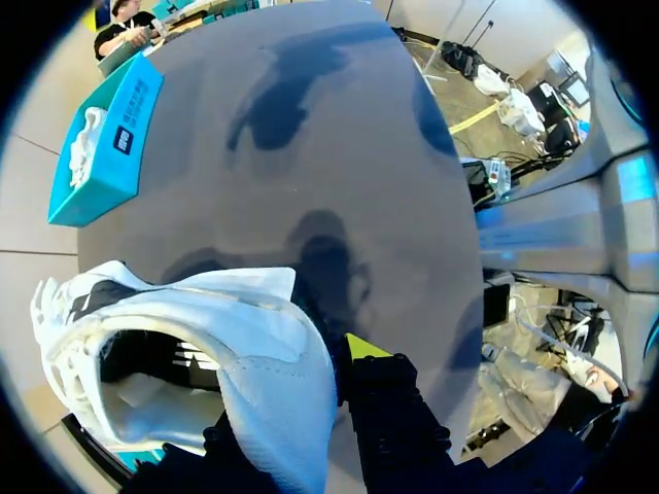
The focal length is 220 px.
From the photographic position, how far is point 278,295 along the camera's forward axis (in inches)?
4.29

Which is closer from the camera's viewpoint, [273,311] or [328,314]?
[273,311]

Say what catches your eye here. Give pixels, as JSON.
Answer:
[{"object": "heel collar", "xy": [271, 356]}]

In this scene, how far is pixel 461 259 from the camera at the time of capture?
0.329 m

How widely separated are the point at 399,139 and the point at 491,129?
1693 mm

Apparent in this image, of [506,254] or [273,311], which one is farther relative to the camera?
[506,254]

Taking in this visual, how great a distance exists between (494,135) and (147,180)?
2089 mm

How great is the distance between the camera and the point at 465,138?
3.821ft

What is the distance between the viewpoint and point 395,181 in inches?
12.90

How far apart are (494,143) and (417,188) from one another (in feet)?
5.341

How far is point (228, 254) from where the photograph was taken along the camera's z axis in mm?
315

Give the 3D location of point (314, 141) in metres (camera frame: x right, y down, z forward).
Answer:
(-0.022, -0.181, 0.324)

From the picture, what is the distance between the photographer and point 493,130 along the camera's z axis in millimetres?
1186

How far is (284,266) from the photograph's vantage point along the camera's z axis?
317 mm

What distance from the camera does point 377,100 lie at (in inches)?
13.03

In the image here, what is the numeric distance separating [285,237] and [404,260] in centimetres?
18.5

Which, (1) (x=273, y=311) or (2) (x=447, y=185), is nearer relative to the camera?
(1) (x=273, y=311)

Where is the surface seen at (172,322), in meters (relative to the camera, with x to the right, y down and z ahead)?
(-0.056, 0.026, 0.061)
